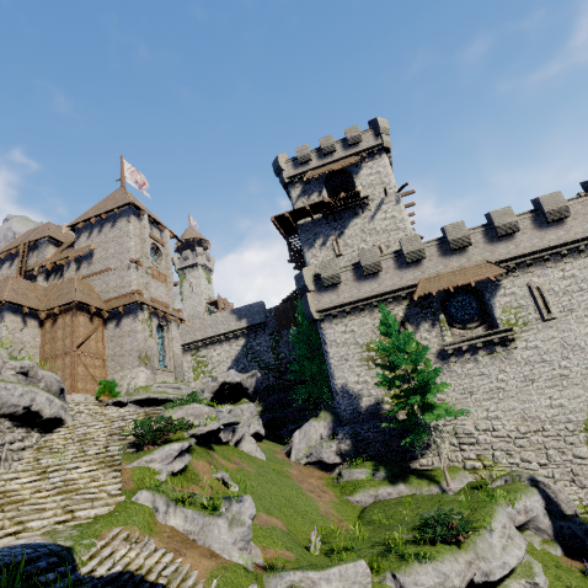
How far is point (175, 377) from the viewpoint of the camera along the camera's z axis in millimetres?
32244

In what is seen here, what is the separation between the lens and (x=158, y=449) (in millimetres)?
14590

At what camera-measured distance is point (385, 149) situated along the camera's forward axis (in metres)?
37.9

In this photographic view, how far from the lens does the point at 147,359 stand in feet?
95.2

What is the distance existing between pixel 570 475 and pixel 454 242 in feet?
48.8

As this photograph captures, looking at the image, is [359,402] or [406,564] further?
[359,402]

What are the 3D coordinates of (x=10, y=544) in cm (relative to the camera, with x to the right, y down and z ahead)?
(-658, 580, 884)

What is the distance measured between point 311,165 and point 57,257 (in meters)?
25.1

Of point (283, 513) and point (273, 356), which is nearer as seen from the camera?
point (283, 513)

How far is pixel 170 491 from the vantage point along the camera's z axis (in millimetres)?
12294

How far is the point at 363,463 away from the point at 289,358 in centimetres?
2042

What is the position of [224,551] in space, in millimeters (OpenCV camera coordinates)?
(-1956, 7180, 10874)

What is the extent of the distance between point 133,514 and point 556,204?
28698mm

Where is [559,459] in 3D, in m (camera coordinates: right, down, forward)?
(14.64, 9.17, 22.44)

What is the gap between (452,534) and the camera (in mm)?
14717

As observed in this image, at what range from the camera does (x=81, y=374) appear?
26.6 m

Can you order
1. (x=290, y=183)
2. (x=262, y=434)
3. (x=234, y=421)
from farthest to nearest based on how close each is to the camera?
(x=290, y=183)
(x=262, y=434)
(x=234, y=421)

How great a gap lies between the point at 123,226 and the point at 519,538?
32581 mm

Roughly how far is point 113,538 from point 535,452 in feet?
74.0

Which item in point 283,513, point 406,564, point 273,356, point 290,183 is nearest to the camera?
point 406,564

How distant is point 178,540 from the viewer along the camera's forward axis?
10736 millimetres

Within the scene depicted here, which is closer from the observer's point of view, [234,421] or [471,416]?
[234,421]

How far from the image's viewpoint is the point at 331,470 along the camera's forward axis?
970 inches
